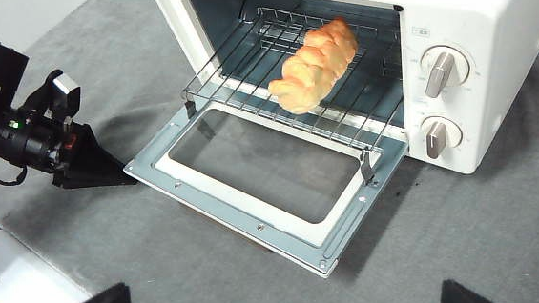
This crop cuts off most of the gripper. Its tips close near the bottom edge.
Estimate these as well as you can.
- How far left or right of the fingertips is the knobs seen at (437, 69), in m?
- right by 0.110 meters
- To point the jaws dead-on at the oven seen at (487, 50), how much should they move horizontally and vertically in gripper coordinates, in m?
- right by 0.139 meters, up by 0.055 meters
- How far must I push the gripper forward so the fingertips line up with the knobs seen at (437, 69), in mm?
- 222 millimeters
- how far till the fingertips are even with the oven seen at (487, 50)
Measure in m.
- 0.208 meters
